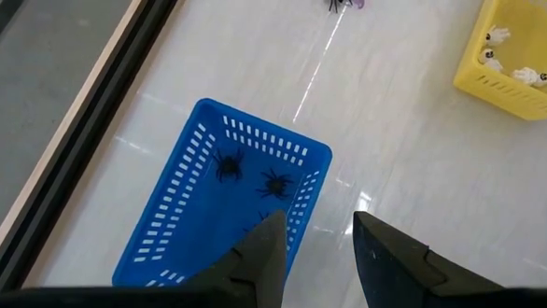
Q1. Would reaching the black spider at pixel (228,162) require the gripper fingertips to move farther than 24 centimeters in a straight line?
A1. no

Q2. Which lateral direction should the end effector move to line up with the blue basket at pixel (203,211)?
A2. left

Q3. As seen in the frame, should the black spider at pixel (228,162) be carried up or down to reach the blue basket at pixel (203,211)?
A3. down

